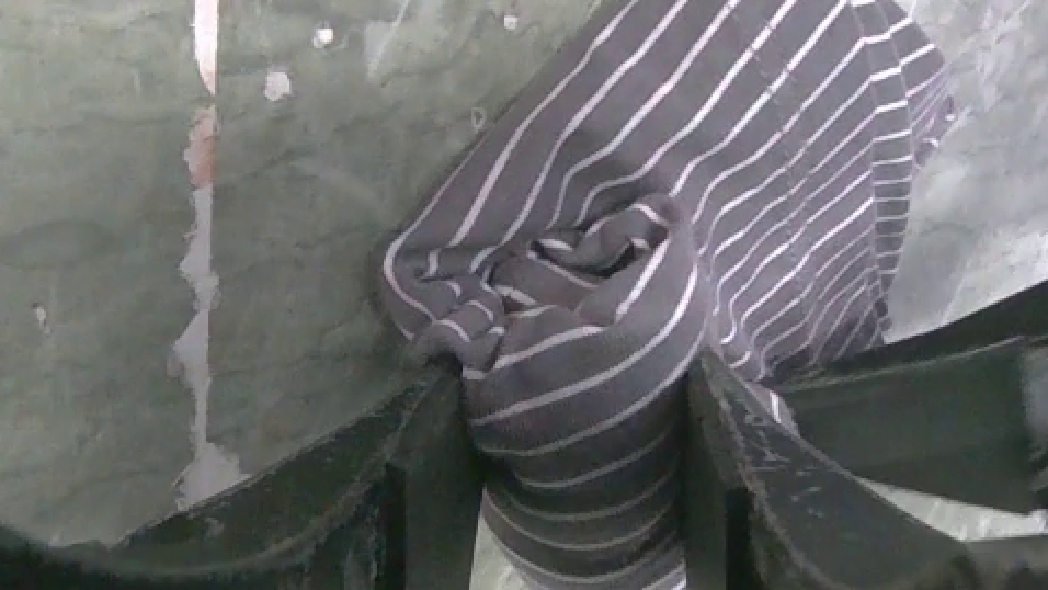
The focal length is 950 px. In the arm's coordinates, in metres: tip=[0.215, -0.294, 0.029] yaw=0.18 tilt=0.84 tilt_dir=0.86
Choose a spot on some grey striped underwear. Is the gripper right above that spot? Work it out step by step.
Grey striped underwear: at (667, 216)
Going straight down, the gripper lands at: (516, 315)
Error right in the picture ~ 0.008 m
Error up in the picture ~ 0.024 m
Picture right, in the arm's axes = (cos(yaw), sin(yaw)) = (cos(0.18), sin(0.18)) = (0.984, 0.179)
Picture up, in the arm's axes = (-sin(yaw), cos(yaw)) = (-0.179, 0.984)
Move = error right * picture right + error up * picture up = 0.008 * (0.984, 0.179) + 0.024 * (-0.179, 0.984) = (0.004, 0.025) m
New position = tip + move = (0.215, -0.294) + (0.004, 0.025) = (0.219, -0.269) m
Length of the move = sqrt(0.004**2 + 0.025**2) = 0.025 m
Lined up (within 0.02 m)? 0.025 >= 0.02, so no
